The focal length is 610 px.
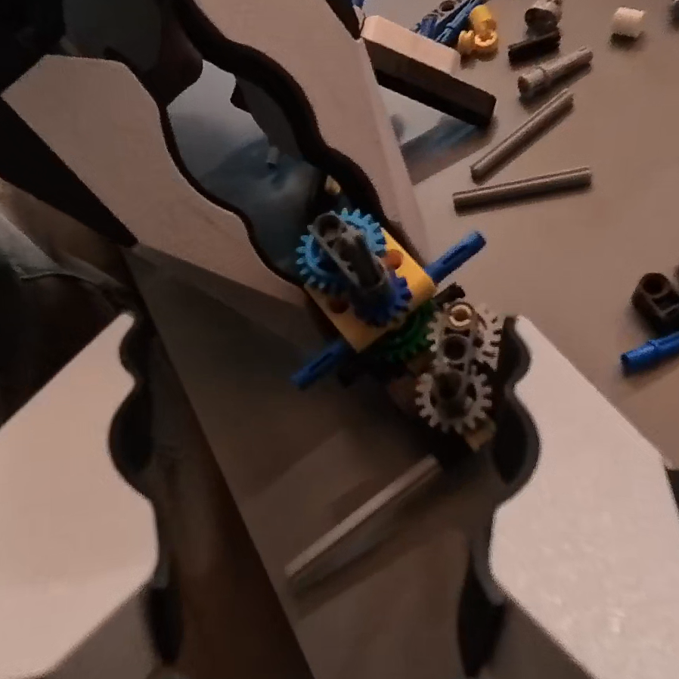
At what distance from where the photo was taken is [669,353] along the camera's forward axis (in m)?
0.150

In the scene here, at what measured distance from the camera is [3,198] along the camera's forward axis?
253 millimetres

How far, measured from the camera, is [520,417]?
10.0 cm

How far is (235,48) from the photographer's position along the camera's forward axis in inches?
5.51

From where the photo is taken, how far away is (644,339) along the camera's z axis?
15.7cm

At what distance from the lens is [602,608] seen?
67 mm

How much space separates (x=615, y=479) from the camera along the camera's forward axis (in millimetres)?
85
